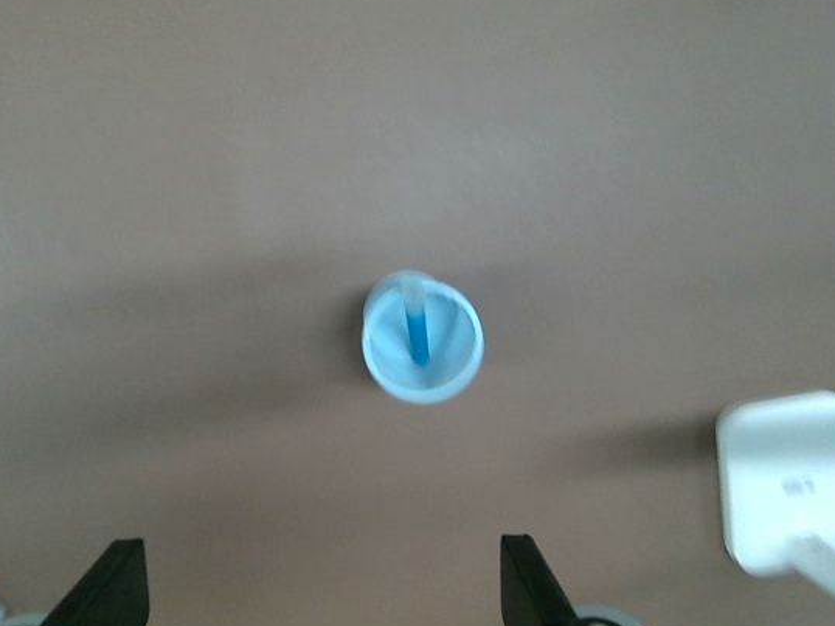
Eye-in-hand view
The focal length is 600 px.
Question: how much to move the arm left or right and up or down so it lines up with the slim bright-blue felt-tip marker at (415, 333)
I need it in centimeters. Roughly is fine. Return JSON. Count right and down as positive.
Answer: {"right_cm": 5, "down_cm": -2}

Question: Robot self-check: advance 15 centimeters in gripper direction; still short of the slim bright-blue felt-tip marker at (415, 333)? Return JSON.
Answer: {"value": true}

